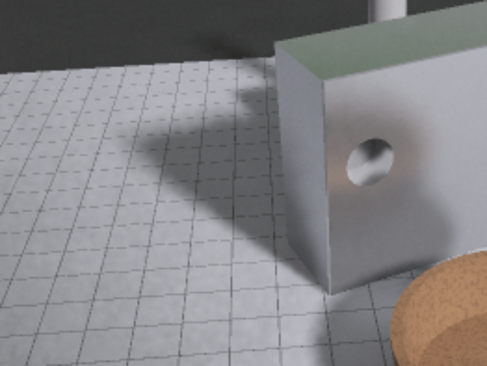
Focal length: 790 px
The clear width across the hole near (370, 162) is 1.6 centimeters.
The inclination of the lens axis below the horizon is 30°.
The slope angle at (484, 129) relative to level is 90°.
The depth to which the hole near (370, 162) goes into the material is 1.2 centimeters.
